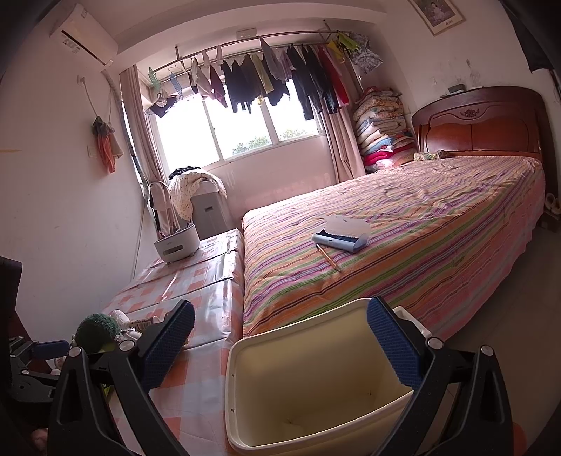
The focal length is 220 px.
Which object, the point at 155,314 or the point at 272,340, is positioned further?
the point at 155,314

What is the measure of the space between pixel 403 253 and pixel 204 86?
2.461m

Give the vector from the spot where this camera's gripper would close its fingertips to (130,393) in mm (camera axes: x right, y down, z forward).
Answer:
(-45, 9, -90)

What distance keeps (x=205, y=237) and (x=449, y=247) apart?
220.6 centimetres

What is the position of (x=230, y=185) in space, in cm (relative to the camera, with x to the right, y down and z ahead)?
(-65.9, -70.5, 273.6)

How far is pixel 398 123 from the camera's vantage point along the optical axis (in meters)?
2.112

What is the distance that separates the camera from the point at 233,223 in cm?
270.9

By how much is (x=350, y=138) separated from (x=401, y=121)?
753 mm

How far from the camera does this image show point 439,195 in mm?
599

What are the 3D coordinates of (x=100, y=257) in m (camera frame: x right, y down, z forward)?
(-0.962, 0.102, 0.848)

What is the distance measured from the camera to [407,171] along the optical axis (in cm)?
131.2

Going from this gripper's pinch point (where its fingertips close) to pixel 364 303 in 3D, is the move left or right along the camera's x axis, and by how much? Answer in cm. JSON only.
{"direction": "right", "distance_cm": 11.8}

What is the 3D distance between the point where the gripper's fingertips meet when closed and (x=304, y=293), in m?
0.253

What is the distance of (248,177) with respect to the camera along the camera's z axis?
276.2 centimetres

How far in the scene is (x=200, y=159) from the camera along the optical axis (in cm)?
260.0

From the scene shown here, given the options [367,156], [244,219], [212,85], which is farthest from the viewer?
[367,156]

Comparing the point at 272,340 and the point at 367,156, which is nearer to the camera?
the point at 272,340

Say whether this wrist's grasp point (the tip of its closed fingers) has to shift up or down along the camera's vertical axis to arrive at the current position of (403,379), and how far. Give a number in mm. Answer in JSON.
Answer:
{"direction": "down", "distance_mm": 20}

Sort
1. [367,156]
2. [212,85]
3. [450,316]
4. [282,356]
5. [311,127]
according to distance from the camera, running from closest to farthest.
[282,356] → [450,316] → [212,85] → [367,156] → [311,127]

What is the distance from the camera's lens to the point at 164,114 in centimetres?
168.7

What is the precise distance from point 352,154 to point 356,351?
109.75 inches

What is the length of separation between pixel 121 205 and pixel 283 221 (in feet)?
3.808

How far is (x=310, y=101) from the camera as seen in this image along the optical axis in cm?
225.8

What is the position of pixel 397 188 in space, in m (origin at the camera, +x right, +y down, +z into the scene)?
(0.554, -0.239, 0.901)

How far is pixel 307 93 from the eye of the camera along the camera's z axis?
210.3 centimetres

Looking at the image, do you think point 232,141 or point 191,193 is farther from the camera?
point 232,141

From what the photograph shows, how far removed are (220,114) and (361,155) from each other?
2.008m
